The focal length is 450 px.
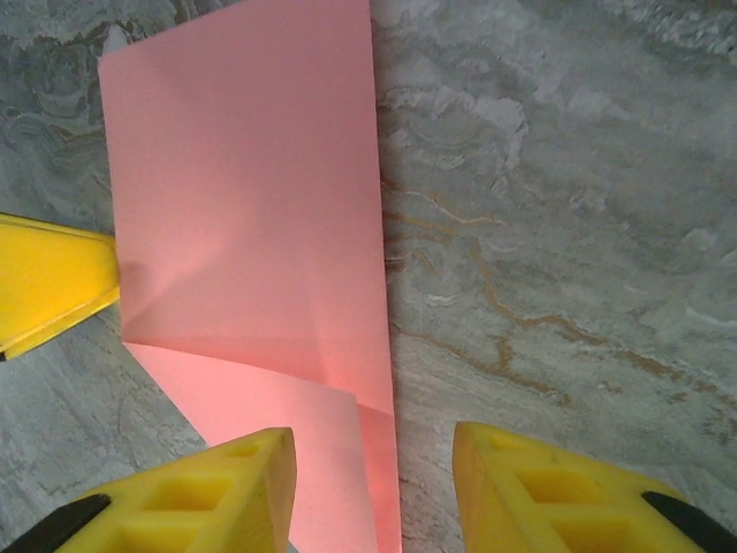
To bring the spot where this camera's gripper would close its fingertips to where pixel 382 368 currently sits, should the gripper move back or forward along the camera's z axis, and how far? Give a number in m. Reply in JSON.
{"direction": "forward", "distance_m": 0.036}

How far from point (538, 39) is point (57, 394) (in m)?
0.263

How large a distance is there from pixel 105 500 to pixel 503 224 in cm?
9.6

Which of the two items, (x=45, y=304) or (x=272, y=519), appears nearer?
(x=272, y=519)

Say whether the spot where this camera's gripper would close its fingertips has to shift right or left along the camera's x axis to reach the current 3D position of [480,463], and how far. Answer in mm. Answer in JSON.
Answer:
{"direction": "right", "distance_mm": 17}

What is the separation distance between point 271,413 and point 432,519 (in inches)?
2.40

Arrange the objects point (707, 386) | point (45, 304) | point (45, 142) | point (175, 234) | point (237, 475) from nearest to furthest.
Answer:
point (237, 475) < point (707, 386) < point (45, 304) < point (175, 234) < point (45, 142)

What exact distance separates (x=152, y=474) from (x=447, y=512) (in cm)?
8.3

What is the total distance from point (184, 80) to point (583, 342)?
149 millimetres

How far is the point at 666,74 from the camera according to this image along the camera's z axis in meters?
0.091

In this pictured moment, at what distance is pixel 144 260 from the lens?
172mm

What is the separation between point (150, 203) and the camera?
0.168 metres

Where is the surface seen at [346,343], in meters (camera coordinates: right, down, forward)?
(-0.007, 0.020, 0.134)

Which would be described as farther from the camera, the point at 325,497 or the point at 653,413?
the point at 325,497

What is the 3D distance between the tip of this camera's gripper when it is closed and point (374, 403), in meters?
0.038

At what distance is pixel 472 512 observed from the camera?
79mm

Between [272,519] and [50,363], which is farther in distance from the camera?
[50,363]

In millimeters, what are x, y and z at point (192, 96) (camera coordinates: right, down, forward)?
(-61, -62, 153)

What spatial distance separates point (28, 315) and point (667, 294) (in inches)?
6.31

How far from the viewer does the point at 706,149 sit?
0.089 meters

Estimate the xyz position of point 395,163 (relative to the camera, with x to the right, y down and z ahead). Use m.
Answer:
(0.007, -0.031, 0.124)

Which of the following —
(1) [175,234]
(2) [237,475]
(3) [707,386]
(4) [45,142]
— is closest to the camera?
(2) [237,475]

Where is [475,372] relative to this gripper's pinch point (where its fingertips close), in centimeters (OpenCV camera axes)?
(2.6, -1.1, 2.3)

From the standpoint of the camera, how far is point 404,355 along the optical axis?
0.414 feet

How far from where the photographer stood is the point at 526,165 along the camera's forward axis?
4.19 inches

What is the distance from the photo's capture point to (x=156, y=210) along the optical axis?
167mm

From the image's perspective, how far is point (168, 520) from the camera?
0.059 meters
